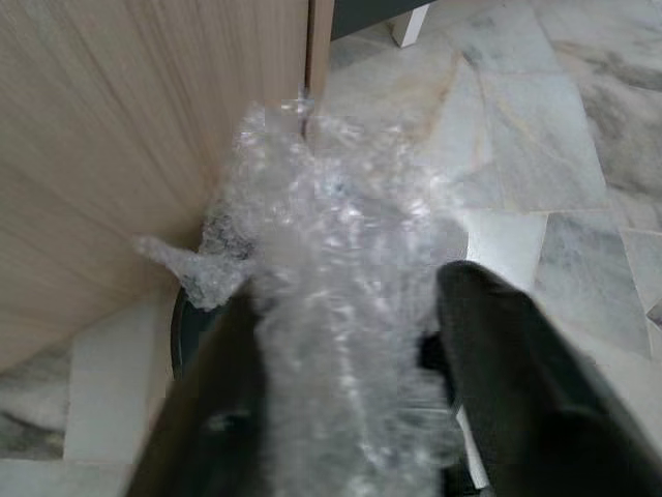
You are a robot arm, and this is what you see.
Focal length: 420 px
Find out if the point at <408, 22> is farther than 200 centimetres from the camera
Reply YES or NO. NO
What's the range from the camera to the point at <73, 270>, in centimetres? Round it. 43
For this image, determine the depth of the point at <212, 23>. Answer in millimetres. 257
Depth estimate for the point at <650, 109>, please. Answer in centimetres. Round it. 91
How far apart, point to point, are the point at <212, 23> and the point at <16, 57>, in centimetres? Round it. 11
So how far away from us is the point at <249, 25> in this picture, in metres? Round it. 0.28
